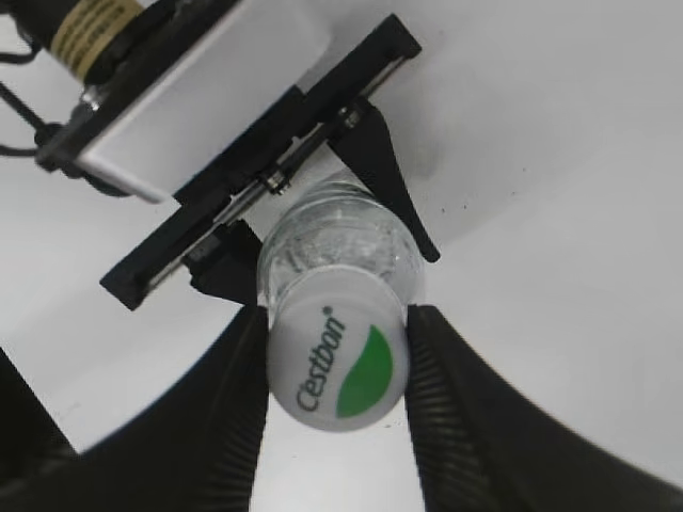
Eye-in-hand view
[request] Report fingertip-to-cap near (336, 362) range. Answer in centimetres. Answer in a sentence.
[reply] The straight-line distance between the gripper tips and the cap near (336, 362) is 1.7 centimetres.
